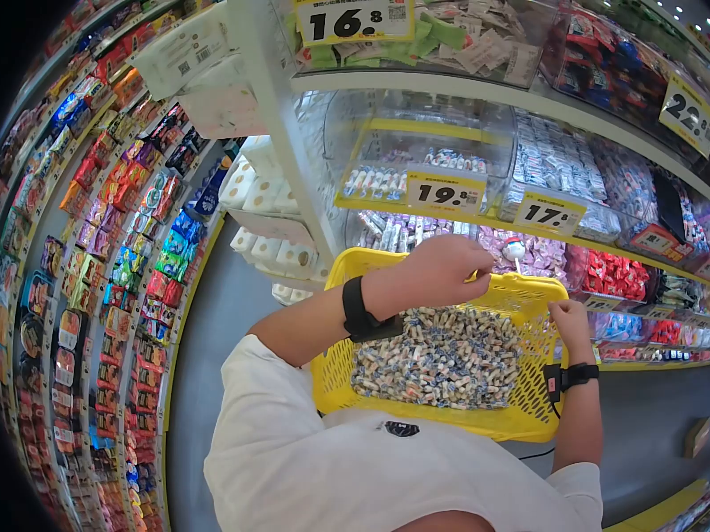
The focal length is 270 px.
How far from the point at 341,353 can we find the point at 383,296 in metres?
0.310

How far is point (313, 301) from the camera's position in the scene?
31.9 centimetres

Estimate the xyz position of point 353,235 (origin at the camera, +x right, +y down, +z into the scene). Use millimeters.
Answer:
(-3, -67, 595)

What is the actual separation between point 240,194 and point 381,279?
1.275 ft

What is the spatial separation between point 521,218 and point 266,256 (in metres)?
0.576

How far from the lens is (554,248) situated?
482 mm

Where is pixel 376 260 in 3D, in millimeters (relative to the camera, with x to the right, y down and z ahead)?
(42, -10, 532)

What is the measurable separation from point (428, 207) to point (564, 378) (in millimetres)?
372

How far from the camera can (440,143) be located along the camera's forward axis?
84.1cm

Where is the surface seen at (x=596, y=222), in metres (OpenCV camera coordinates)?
(0.380, -0.075, 0.303)

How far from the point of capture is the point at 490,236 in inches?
20.26

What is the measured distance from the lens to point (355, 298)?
300mm

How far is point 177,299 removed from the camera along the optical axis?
158.7cm

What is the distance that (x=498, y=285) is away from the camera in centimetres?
45.7

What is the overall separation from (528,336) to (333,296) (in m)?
0.493

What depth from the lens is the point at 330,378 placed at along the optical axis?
0.487 meters

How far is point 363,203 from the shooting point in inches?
16.43
